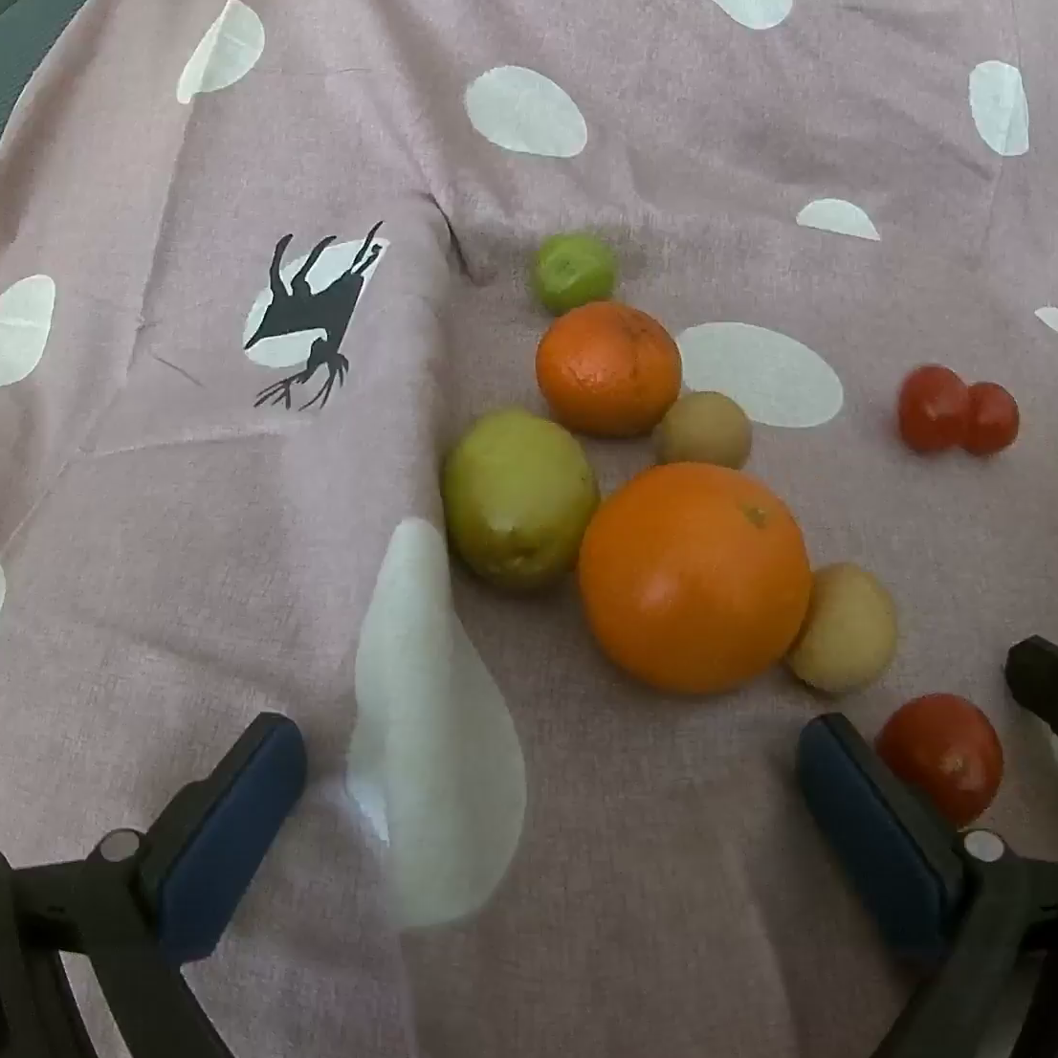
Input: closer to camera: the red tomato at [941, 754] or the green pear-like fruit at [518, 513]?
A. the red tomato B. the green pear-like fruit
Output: A
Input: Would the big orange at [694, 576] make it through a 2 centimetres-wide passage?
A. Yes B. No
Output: B
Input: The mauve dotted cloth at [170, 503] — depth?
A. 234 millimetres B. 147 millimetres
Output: B
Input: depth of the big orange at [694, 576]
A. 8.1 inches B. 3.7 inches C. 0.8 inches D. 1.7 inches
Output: B
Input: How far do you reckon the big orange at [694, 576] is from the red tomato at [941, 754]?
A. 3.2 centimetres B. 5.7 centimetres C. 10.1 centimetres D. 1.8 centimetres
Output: B
